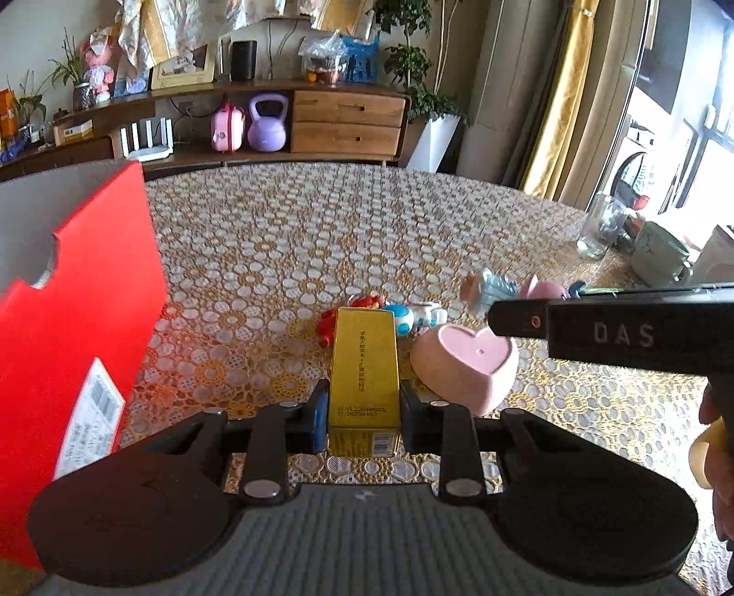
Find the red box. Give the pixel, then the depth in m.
(78, 321), 0.115 m

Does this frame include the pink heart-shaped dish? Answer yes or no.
yes

